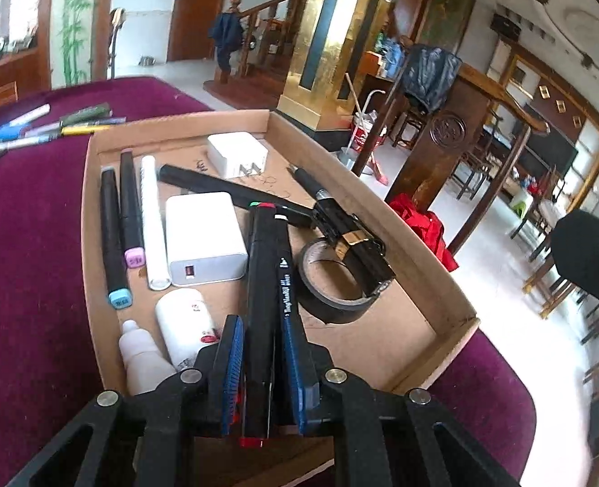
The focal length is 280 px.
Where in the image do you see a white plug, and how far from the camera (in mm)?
[238,152], 243 mm

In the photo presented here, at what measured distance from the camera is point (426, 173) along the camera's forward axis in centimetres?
68.4

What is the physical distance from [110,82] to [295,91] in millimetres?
1803

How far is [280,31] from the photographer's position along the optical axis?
278.0 cm

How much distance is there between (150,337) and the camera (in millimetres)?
121

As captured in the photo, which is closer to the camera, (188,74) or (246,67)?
(246,67)

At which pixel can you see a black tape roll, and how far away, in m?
(330, 278), 0.196 m

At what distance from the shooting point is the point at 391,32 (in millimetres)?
2161

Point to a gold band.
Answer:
[350, 241]

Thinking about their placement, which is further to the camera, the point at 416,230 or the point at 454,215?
the point at 454,215

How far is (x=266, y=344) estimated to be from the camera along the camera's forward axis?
0.11 m

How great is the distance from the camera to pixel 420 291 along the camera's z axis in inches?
7.79

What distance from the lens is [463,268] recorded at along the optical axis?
1.69m

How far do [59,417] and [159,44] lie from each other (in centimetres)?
498.8

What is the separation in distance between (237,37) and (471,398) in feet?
10.76

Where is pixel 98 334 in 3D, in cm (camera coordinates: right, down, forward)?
(-8.9, 4.1, 9.7)

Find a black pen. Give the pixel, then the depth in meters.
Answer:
(313,184), 0.261 meters

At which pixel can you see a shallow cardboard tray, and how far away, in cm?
(412, 243), 20.1 cm

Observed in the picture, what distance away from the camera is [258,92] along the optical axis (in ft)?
8.64

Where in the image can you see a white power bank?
[204,233]

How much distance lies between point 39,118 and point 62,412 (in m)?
0.45

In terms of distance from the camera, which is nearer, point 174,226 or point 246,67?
point 174,226

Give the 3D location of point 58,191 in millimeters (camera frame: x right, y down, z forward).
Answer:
(-225, -53, 188)
